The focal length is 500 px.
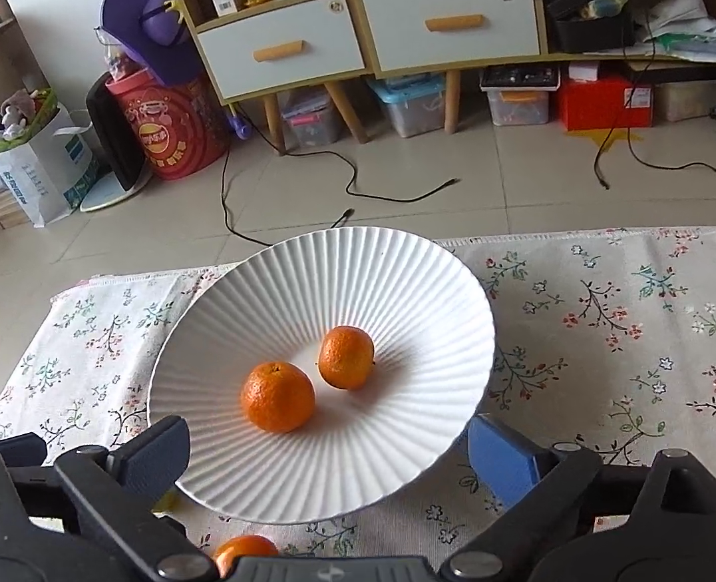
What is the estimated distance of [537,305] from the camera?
1.032 ft

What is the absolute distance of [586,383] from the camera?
0.266 metres

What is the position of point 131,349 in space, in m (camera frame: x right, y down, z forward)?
(-0.187, 0.048, 0.378)

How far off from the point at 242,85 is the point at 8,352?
34.63 inches

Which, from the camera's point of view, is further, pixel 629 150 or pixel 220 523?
pixel 629 150

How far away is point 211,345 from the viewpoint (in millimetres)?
319

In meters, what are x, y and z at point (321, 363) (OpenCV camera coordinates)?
(-0.021, 0.042, 0.283)

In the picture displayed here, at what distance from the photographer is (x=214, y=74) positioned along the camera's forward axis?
3.492ft

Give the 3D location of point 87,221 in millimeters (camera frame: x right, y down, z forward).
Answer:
(-816, -217, 1334)

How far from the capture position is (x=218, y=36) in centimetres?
99.0

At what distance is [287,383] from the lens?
0.266 meters

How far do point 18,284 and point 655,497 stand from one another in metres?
1.563

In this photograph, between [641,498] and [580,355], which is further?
[580,355]

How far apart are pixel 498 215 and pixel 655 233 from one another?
586 millimetres

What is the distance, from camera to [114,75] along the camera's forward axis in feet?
3.822

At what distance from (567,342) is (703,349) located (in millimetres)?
93

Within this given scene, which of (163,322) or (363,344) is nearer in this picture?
(363,344)

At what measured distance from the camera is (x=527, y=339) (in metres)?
0.300

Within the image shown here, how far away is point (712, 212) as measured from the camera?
76.9 cm

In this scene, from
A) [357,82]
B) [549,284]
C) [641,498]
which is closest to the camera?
[641,498]

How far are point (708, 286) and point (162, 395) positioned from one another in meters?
0.373

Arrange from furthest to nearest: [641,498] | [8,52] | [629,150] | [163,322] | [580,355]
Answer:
[8,52], [629,150], [163,322], [580,355], [641,498]

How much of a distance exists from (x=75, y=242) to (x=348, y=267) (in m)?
1.240
